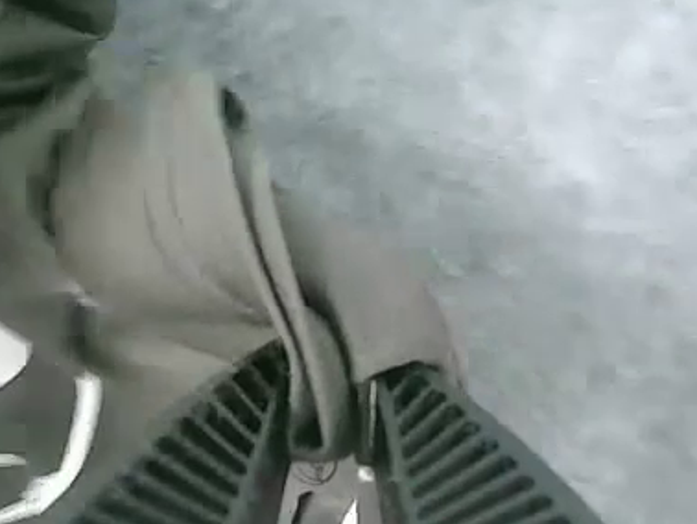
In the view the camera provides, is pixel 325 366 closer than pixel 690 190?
Yes

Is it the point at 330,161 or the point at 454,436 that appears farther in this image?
the point at 330,161

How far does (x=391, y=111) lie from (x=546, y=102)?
5.7cm

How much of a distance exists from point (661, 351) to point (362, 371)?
0.668 feet

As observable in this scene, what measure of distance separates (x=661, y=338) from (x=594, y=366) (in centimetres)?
2.7

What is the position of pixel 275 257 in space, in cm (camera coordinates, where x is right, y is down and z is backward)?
(-1.2, -0.1, -13.5)

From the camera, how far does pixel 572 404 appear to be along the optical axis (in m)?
0.29

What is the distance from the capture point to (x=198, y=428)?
110mm

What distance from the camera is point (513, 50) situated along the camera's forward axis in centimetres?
29.9

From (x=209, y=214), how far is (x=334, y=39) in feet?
0.55

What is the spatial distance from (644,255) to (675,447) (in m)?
0.07

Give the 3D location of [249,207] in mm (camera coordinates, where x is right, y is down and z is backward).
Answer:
(-16, -9, -140)

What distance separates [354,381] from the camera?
129mm

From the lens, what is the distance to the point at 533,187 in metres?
0.30

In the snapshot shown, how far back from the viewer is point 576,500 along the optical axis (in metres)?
0.10

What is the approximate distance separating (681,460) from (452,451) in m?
0.22

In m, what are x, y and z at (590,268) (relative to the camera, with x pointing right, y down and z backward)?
(0.087, 0.002, -0.297)

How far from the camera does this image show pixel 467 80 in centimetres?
29.7

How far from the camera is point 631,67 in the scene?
0.30 m

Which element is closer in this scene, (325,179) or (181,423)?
(181,423)

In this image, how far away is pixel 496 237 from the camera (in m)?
0.29
